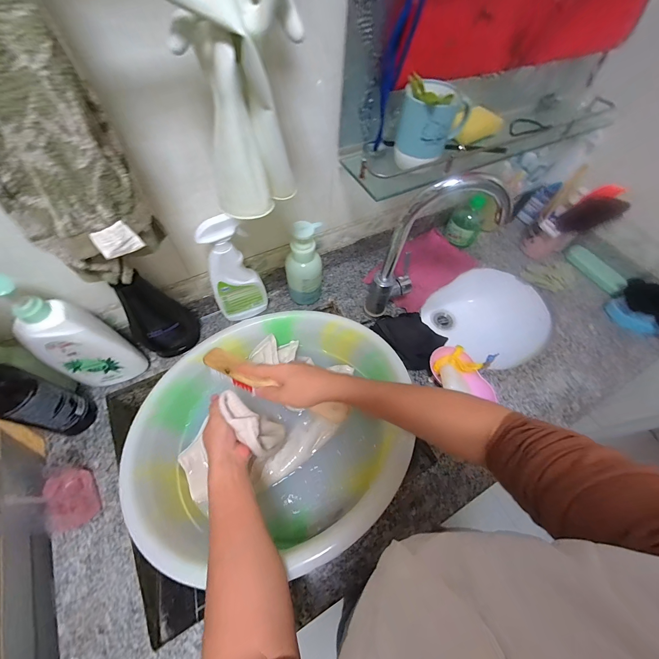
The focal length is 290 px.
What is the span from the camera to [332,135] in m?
0.466

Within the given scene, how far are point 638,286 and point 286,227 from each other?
80.7cm

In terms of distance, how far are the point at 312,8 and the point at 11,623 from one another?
2.758 ft

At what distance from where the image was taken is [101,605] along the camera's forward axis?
1.346 feet

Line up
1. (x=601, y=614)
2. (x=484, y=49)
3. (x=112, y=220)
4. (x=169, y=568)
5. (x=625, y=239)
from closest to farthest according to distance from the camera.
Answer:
(x=601, y=614) → (x=112, y=220) → (x=169, y=568) → (x=484, y=49) → (x=625, y=239)

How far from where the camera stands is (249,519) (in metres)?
0.348

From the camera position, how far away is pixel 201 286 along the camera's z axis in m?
0.588

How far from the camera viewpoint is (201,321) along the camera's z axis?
0.646m

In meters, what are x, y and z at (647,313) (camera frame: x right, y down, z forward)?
(0.736, -0.037, 0.674)

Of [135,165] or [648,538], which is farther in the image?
[135,165]

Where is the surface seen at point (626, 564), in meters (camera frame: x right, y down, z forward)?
(0.163, 0.129, 0.160)

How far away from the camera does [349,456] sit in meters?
0.568

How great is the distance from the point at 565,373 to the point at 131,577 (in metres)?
0.869

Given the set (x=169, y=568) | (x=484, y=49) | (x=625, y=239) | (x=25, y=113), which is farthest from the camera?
(x=625, y=239)

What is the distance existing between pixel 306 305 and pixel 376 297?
16.9cm

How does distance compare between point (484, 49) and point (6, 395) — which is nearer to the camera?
point (6, 395)

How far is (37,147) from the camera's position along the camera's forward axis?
0.236 meters

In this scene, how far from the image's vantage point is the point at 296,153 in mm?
472

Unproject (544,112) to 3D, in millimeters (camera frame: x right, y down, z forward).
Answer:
(487, -492, 660)

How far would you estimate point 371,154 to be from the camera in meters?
0.509

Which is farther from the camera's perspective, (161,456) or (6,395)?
(161,456)

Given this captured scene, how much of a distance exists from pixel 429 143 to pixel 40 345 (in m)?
0.638

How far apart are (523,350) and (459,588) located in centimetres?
76.5
